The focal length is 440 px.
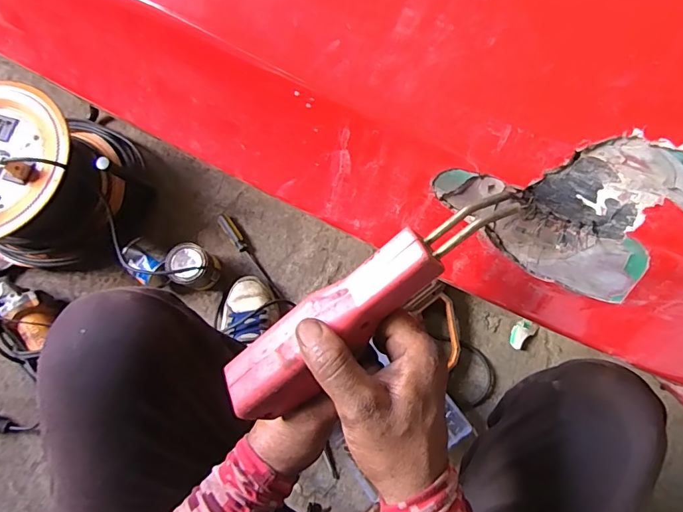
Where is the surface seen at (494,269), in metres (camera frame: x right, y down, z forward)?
(0.113, 0.010, 0.314)

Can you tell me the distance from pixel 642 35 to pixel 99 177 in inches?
34.99

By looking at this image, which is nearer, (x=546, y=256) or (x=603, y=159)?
(x=603, y=159)

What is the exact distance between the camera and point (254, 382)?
295mm

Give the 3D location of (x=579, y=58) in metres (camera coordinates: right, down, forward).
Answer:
(0.132, -0.109, 0.233)

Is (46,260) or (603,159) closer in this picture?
(603,159)

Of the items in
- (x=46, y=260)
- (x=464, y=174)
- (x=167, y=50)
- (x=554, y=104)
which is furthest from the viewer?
(x=46, y=260)

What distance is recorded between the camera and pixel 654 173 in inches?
9.66

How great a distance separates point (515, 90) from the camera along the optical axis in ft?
0.812

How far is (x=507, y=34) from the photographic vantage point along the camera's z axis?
0.240m

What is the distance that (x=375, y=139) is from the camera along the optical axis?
28.2 centimetres

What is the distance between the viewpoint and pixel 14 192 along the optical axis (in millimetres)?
784

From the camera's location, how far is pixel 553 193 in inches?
10.14

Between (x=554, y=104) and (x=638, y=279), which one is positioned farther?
(x=638, y=279)

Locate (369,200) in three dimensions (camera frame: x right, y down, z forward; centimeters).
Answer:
(2.2, -4.1, 32.3)

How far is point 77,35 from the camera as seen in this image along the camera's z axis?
352mm

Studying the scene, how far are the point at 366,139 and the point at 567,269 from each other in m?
0.164

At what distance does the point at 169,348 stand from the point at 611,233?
0.343 metres

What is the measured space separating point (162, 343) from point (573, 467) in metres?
0.341

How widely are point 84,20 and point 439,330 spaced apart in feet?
2.156

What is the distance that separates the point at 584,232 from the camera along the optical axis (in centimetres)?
26.9

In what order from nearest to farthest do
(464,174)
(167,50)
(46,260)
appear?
1. (464,174)
2. (167,50)
3. (46,260)

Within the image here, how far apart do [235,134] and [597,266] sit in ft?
0.904
